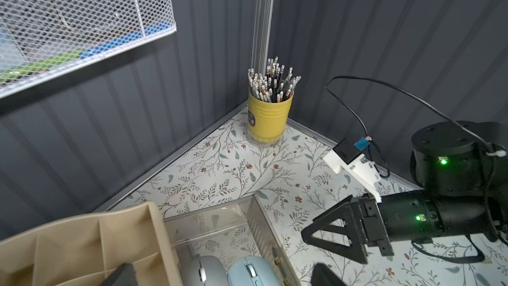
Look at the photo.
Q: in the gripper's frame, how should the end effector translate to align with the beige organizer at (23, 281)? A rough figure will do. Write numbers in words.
Nineteen centimetres left and eleven centimetres down
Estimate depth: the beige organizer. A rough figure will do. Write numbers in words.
Twenty-one centimetres
